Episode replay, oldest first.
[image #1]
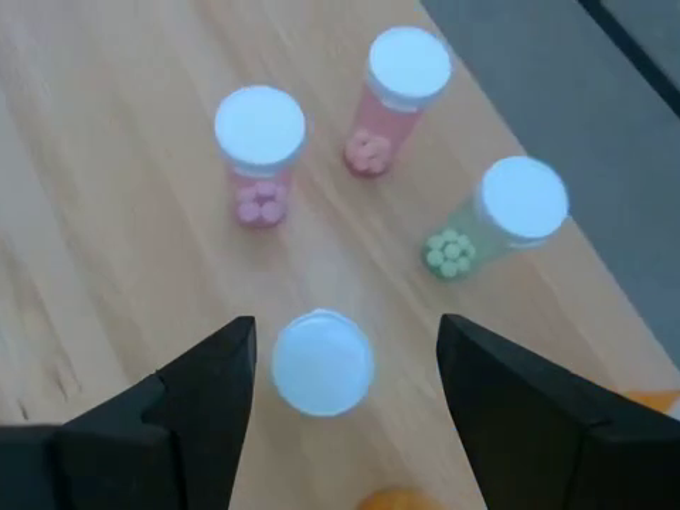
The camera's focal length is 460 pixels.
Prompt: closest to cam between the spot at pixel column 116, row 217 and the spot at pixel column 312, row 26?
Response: the spot at pixel column 116, row 217

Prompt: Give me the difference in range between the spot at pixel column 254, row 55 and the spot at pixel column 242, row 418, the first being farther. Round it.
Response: 12 cm

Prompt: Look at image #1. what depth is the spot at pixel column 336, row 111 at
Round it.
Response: 21 cm

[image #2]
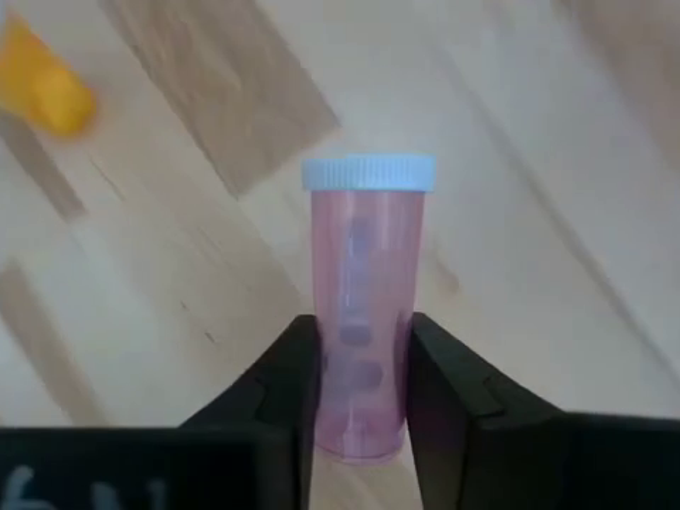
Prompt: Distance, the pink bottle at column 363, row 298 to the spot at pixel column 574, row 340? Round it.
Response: 10 cm

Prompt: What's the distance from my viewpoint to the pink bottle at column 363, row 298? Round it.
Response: 9 cm

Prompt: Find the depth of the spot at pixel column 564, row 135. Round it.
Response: 16 cm

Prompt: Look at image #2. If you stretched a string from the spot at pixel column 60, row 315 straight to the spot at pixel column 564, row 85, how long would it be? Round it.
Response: 19 cm

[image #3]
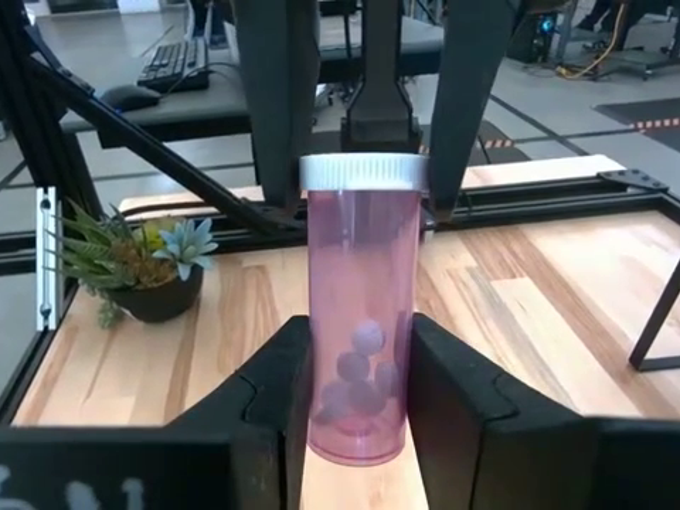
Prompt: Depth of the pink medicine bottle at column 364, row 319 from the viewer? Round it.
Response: 9 cm

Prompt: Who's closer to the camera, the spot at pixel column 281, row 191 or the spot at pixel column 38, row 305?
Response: the spot at pixel column 281, row 191

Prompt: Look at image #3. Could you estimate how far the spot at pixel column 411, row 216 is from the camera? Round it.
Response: 9 cm

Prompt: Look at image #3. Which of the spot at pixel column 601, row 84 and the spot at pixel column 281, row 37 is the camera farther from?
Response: the spot at pixel column 601, row 84

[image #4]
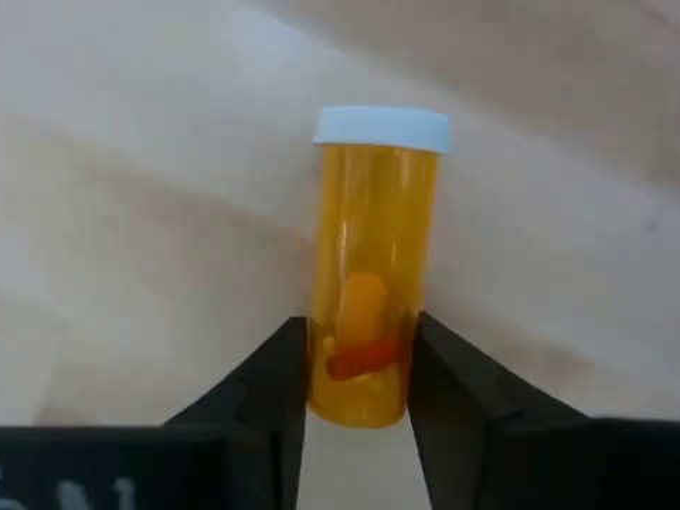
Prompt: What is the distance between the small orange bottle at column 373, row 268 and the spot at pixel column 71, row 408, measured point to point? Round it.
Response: 9 cm

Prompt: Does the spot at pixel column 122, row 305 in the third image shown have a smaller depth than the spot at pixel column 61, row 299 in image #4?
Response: nope

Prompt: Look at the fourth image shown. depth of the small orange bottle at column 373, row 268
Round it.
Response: 9 cm

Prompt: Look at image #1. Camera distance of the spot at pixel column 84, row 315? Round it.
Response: 30 cm

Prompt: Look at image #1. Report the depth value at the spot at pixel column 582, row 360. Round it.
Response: 19 cm

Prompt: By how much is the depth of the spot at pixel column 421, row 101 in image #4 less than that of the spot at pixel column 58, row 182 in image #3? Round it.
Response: 37 cm

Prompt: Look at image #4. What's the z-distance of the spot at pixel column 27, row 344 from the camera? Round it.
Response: 11 cm

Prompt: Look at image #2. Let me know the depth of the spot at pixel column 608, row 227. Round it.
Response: 16 cm

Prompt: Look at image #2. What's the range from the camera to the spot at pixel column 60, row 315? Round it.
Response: 14 cm

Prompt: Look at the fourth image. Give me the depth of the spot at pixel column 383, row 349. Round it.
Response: 9 cm

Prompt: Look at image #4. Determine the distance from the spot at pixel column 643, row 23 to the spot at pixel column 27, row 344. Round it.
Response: 17 cm

